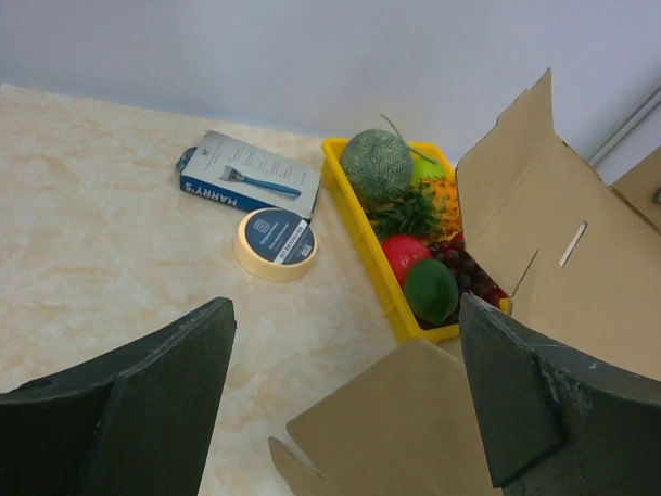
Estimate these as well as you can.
How far off is the spot at pixel <469, 180> from whoever took this picture, in cm? Just the number.
=> 30.1
How much distance separates the camera from the spot at pixel <191, 355>, in cm? Just the number.
=> 11.0
Check whether the distance from the camera to the spot at pixel <553, 369> is below 19 cm.
=> Yes
Give me the depth of the spot at pixel <318, 140>. Report lengths in cm. Just the number.
=> 80.0
